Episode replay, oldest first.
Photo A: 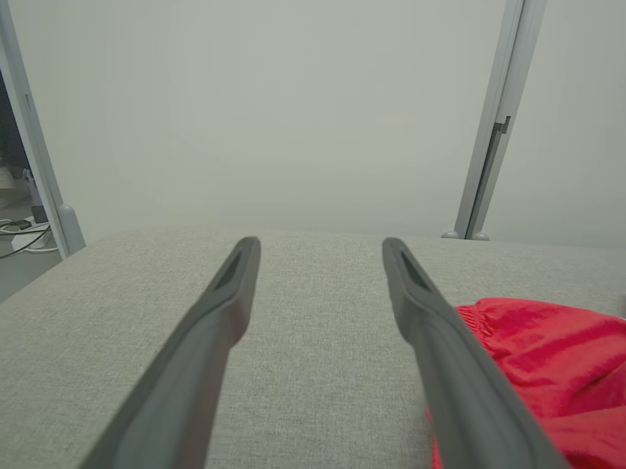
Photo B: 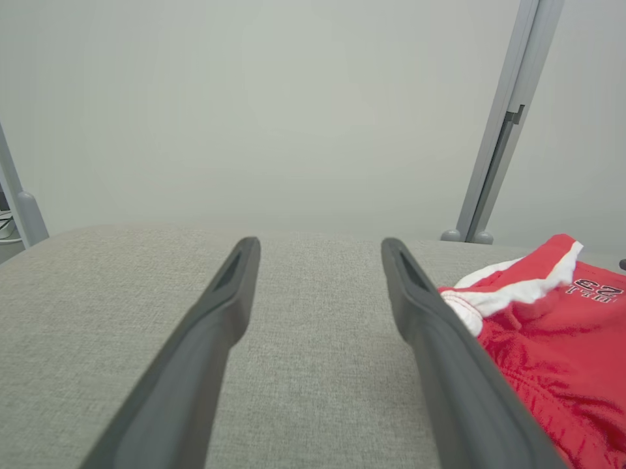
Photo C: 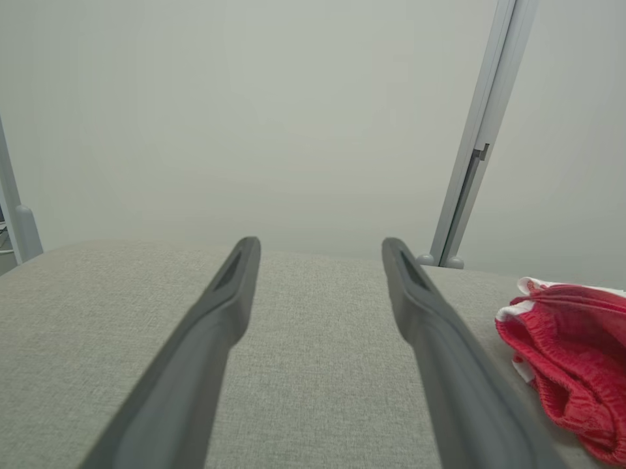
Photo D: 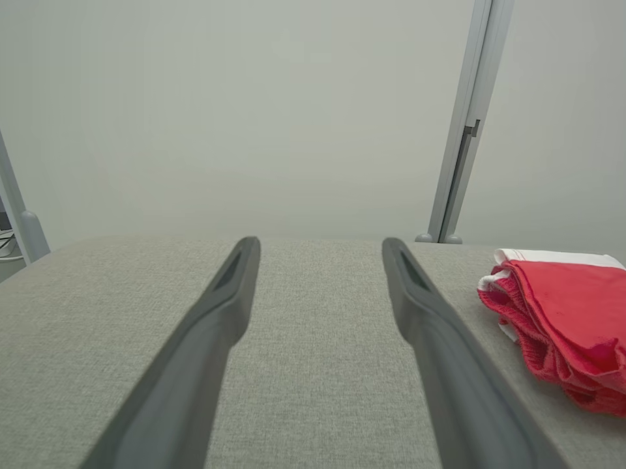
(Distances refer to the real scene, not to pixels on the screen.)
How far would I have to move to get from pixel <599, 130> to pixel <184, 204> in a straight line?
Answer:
92.2 cm
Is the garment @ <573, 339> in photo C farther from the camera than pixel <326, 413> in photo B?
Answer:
yes
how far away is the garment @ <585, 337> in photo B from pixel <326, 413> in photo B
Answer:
20.8 cm
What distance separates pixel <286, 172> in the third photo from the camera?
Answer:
69.2 cm
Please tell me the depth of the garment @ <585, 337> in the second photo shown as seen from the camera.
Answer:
23.2 cm
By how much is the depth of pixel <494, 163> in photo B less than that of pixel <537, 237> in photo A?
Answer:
10.7 cm
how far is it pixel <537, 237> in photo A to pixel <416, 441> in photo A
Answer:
71.4 cm
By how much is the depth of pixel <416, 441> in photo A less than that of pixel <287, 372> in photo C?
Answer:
5.9 cm
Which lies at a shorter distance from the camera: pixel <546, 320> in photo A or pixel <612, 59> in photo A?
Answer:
pixel <546, 320> in photo A
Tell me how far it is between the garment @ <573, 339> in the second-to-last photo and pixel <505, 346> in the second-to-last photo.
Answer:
6.9 cm
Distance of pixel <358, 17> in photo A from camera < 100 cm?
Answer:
yes
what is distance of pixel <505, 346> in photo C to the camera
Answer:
29.1 cm
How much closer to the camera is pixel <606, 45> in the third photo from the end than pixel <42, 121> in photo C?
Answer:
21.7 cm
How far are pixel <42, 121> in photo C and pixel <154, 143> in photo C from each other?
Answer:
25.4 cm
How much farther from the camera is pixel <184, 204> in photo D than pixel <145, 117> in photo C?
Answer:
10.2 cm
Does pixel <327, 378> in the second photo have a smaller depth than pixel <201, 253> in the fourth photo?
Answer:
yes
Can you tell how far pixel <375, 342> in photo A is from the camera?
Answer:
26.3 cm
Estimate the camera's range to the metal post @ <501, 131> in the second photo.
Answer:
58.9 cm
